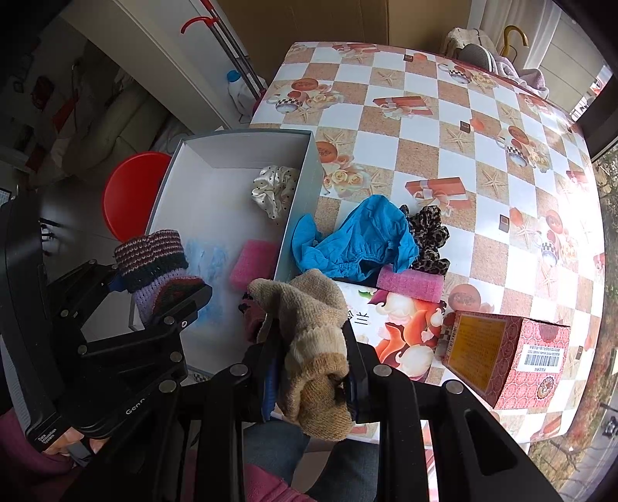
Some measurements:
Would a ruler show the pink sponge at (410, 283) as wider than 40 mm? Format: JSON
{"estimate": false}

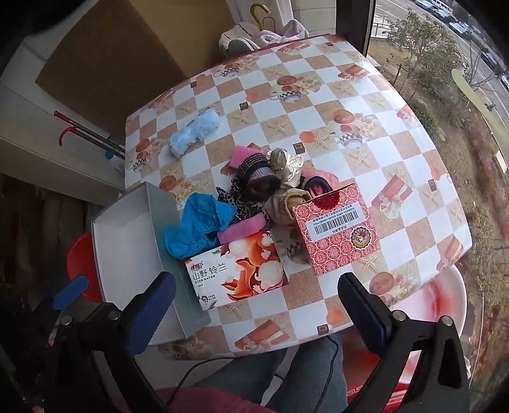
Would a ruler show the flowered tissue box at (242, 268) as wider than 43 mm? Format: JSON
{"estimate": true}

